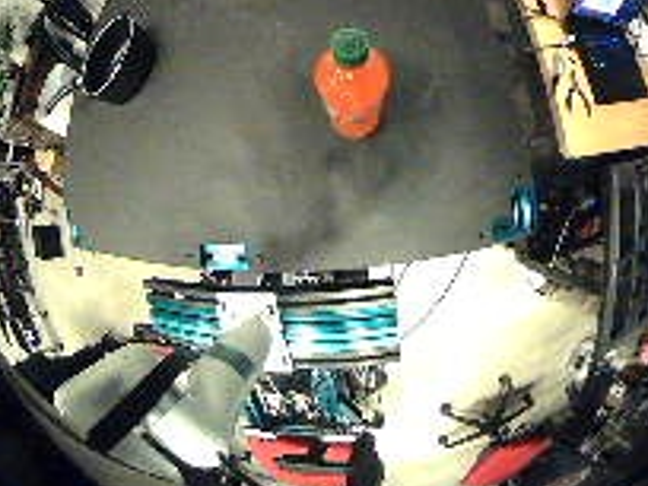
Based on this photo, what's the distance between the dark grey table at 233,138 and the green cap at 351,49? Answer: Approximately 30.8 cm
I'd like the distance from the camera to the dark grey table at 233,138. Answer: Approximately 38.3 cm
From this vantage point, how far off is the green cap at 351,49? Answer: Approximately 13.3 cm
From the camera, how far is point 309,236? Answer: Approximately 39.2 cm
